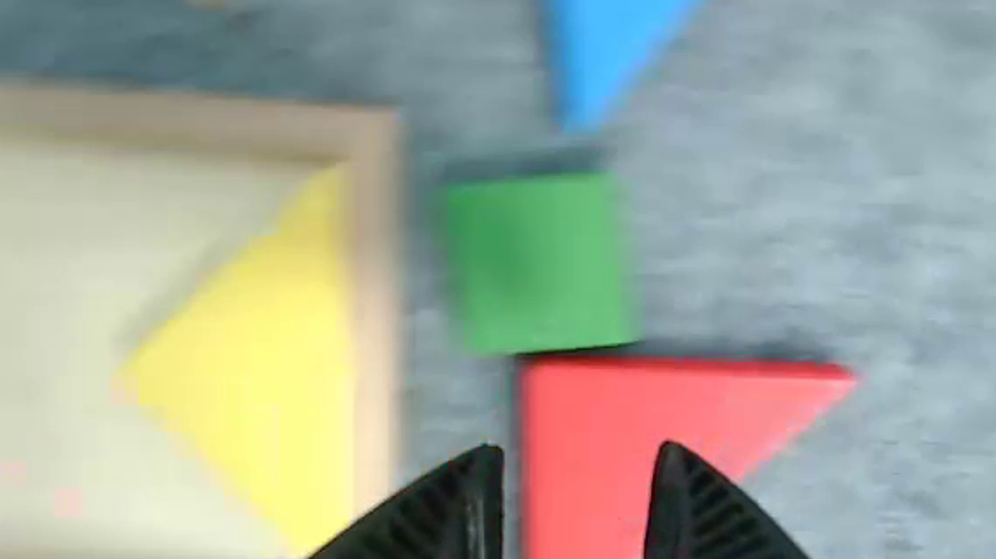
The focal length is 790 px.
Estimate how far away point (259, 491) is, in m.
0.174
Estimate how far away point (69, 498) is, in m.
0.184
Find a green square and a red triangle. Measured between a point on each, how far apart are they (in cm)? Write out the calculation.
Green square: at (535, 241), depth ≈ 15.9 cm
Red triangle: at (597, 415), depth ≈ 16.7 cm
Difference in the image plane ≈ 3.8 cm
Depth difference = 16.7 - 15.9 = 0.8 cm
Straight-line distance = √(difference in the image plane² + depth difference²) = √(3.8² + 0.8²) = 3.9 cm
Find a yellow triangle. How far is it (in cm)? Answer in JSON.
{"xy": [245, 371], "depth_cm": 16.9}
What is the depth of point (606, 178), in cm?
15.6
